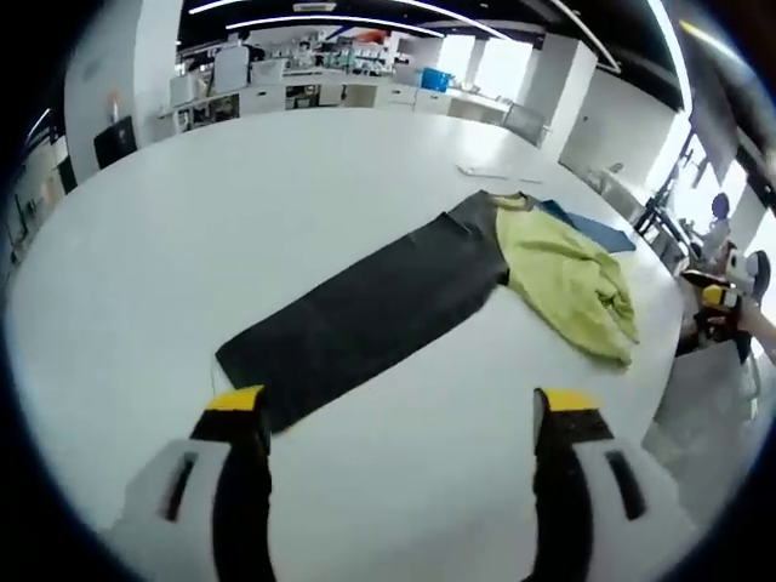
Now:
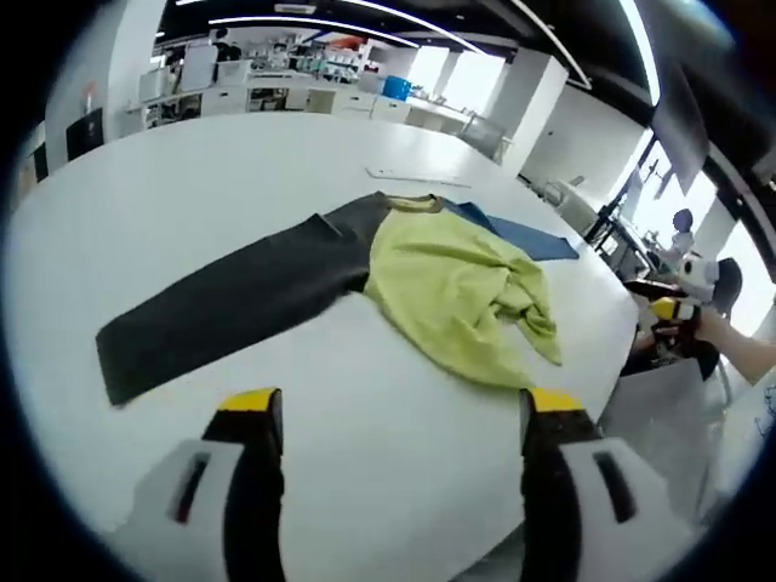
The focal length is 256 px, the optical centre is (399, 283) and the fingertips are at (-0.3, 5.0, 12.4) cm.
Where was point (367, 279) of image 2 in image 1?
[509, 274]
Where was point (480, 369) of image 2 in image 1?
[599, 345]
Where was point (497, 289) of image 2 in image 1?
[595, 280]
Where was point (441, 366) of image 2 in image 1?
[575, 346]
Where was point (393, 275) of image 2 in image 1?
[525, 270]
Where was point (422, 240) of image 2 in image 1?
[531, 237]
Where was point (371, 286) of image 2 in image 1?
[513, 280]
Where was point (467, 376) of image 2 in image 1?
[592, 351]
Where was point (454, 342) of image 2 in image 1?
[578, 325]
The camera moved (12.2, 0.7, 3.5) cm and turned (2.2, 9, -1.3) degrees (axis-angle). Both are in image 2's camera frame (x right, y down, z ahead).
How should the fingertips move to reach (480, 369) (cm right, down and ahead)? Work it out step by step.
Match in image 1: (599, 345)
Lens distortion: too large to triangulate
Depth ≈ 23.0 cm
Right of the camera ≈ 7.9 cm
Down from the camera ≈ 8.3 cm
From the fingertips = (right, down, depth) - fingertips = (7.9, 8.3, 23.0) - (-0.3, 5.0, 12.4) = (8.2, 3.3, 10.6) cm
Would closing now pinch that exact spot? no
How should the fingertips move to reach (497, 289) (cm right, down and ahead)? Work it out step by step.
Match in image 1: (595, 280)
Lens distortion: too large to triangulate
Depth ≈ 31.1 cm
Right of the camera ≈ 12.6 cm
Down from the camera ≈ 0.7 cm
From the fingertips = (right, down, depth) - fingertips = (12.6, 0.7, 31.1) - (-0.3, 5.0, 12.4) = (12.9, -4.3, 18.7) cm
Would closing now pinch that exact spot? no
